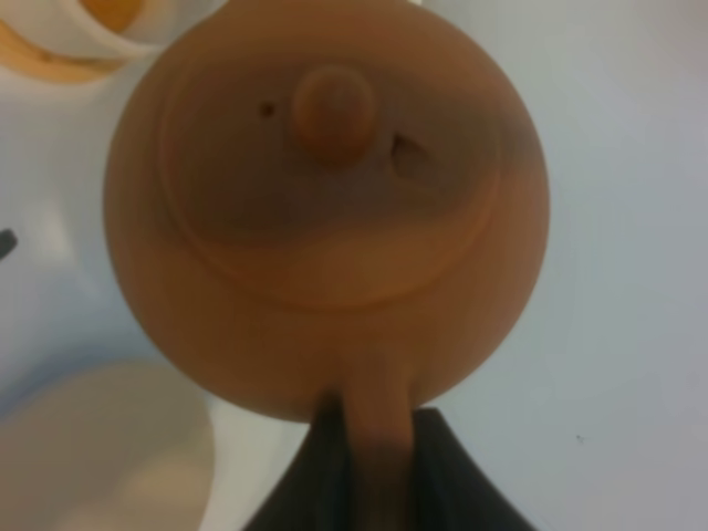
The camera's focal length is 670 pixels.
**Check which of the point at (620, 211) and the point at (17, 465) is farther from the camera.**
the point at (620, 211)

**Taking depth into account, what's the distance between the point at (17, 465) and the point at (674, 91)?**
33.6 centimetres

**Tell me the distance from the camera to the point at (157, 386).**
24.6 centimetres

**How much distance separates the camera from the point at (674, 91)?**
34.9 centimetres

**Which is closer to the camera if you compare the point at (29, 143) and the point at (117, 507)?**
the point at (29, 143)

